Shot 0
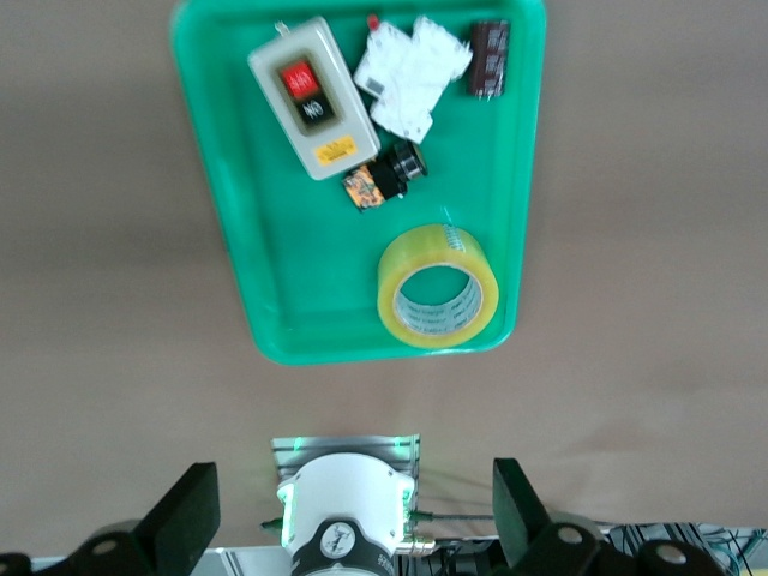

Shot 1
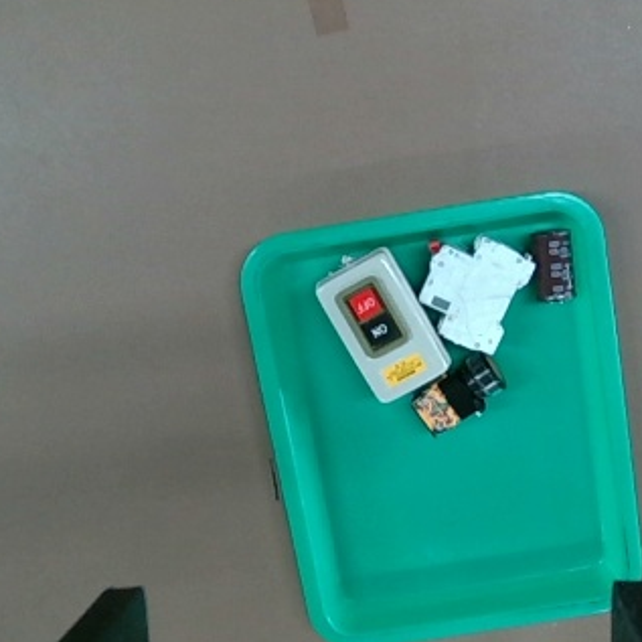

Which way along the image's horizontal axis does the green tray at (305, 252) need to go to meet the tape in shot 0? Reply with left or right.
Right
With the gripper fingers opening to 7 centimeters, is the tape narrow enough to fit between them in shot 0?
No
